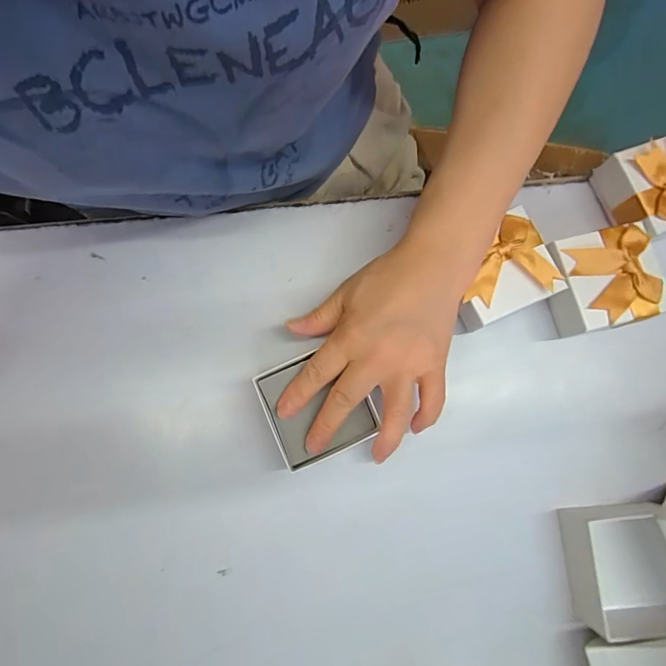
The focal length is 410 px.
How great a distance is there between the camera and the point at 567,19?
0.22 m

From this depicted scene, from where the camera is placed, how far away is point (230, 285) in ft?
1.05

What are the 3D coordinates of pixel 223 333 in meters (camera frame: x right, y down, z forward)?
(-0.086, 0.000, 0.321)

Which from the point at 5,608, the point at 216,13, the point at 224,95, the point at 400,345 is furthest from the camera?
the point at 5,608

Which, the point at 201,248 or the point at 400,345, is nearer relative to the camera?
the point at 400,345

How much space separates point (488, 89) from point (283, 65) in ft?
0.41

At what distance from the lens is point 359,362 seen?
0.26m

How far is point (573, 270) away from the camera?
0.29 meters

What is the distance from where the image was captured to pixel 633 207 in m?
0.32

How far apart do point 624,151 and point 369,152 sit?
0.22m

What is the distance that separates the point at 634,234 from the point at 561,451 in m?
0.17

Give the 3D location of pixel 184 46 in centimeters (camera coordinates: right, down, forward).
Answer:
(-6.3, -12.2, 17.0)

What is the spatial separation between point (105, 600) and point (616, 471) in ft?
1.24

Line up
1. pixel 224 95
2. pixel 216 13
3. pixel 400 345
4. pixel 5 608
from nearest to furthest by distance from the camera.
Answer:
pixel 216 13 < pixel 224 95 < pixel 400 345 < pixel 5 608

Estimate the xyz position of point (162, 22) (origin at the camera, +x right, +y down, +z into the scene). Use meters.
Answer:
(-0.066, -0.121, 0.155)

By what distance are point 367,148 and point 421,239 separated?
20.8cm

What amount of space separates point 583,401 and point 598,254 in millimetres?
112

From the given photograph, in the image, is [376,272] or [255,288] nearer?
[376,272]

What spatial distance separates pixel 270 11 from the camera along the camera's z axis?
170mm

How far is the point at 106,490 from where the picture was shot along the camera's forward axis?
314mm

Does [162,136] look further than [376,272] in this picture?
No

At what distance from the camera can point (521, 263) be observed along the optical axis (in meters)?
0.29

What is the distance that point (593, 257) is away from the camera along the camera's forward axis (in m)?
0.29
